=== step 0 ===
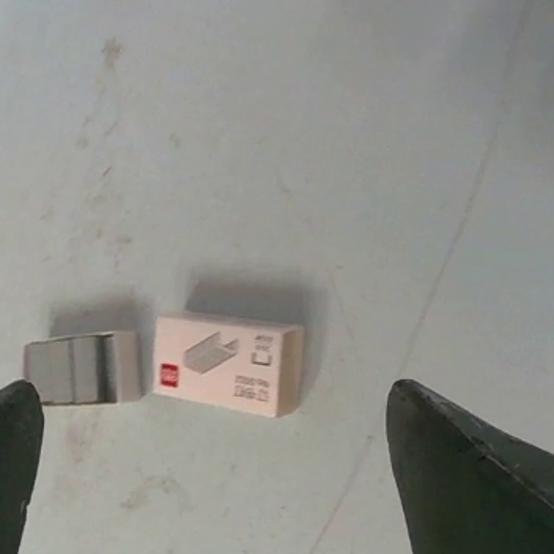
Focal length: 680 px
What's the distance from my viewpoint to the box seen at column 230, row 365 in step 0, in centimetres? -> About 23.8 cm.
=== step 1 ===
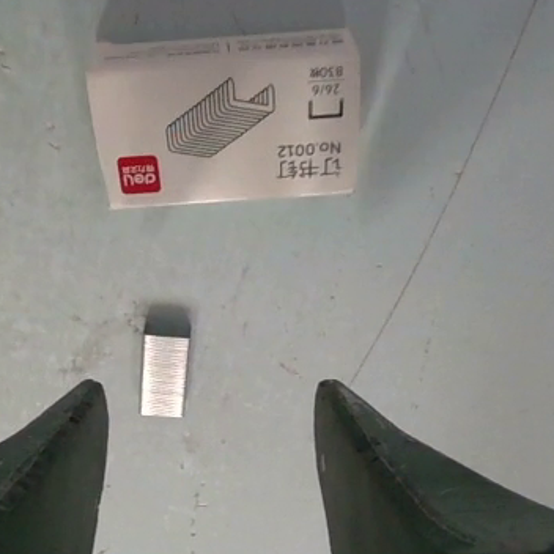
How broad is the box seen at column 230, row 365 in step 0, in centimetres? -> Best guess: 3.2 cm.
